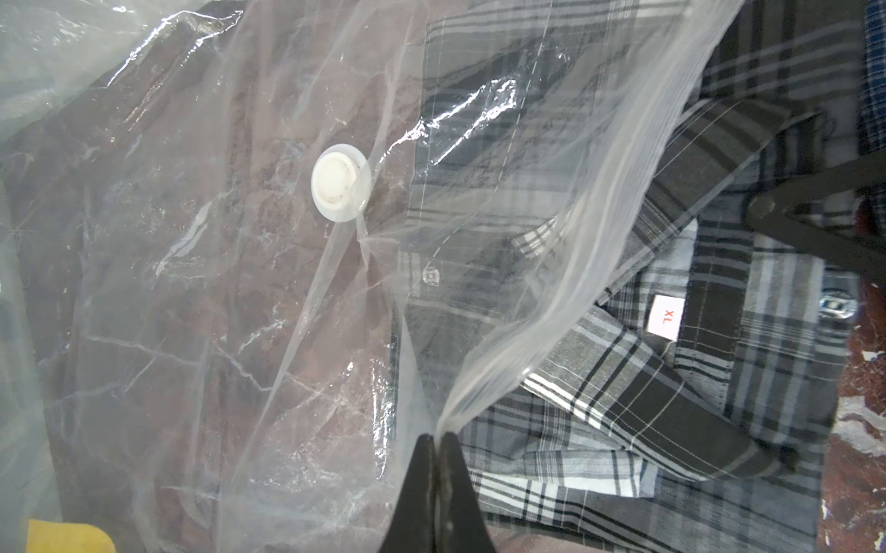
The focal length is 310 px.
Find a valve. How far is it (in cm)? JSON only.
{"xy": [340, 182], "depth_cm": 24.1}
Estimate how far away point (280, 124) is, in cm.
26.1
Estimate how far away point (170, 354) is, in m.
0.279
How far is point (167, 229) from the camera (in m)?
0.285
